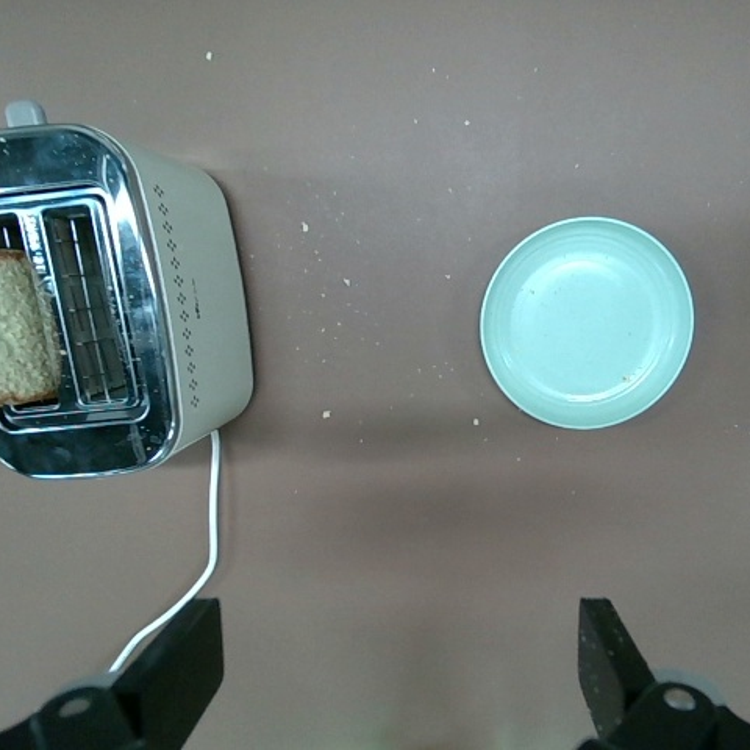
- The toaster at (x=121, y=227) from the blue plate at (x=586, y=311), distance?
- 0.397 meters
